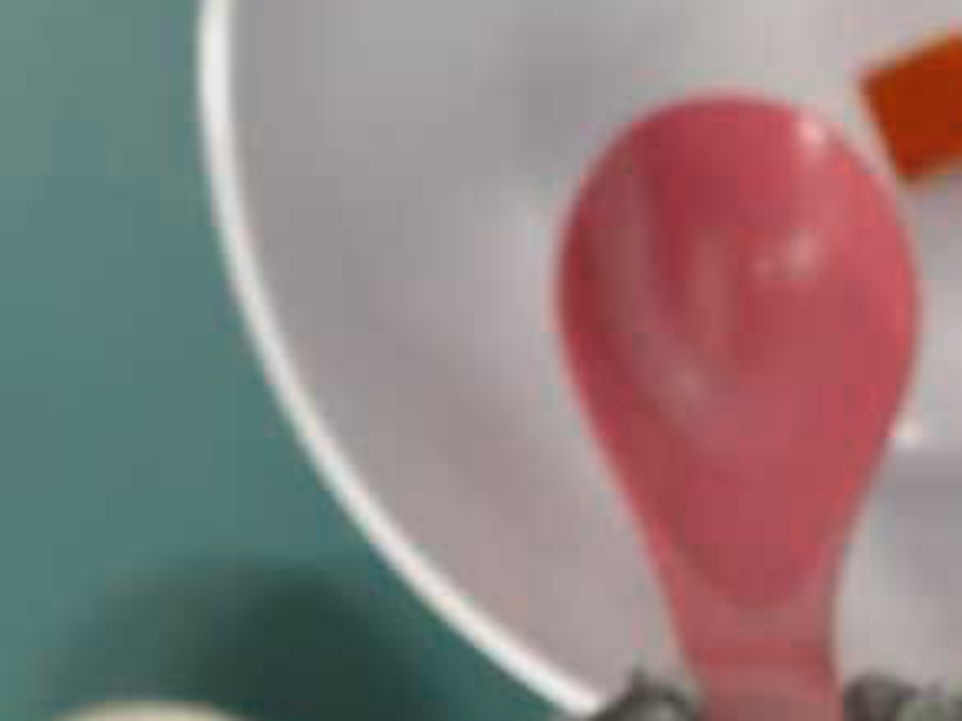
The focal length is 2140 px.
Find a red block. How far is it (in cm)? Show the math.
Location: (930, 100)
Endpoints: (913, 49), (959, 165)
Apparent size = √((959 − 913)² + (165 − 49)²) = 125 px
Physical size ≈ 1.5 cm
Depth = focal length × physical size ÷ apparent size = 2140 × 1.5 ÷ 125 = 25.7 cm
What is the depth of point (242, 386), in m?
0.296
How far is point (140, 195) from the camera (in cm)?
29.7
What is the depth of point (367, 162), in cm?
24.1
